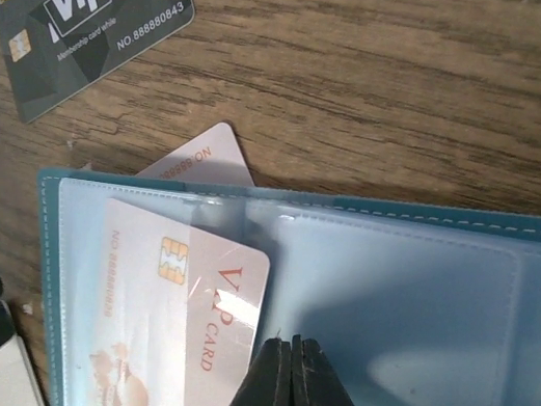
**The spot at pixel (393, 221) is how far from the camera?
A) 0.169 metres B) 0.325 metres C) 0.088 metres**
C

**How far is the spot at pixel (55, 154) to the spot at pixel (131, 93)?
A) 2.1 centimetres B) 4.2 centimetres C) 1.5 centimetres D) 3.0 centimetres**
B

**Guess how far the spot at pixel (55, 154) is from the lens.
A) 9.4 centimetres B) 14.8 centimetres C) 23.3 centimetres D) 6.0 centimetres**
B

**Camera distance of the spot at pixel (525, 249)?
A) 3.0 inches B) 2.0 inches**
A

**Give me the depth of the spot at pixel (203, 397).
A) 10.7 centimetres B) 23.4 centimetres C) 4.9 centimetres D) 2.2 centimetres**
A

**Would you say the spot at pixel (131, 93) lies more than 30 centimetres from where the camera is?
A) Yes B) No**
B

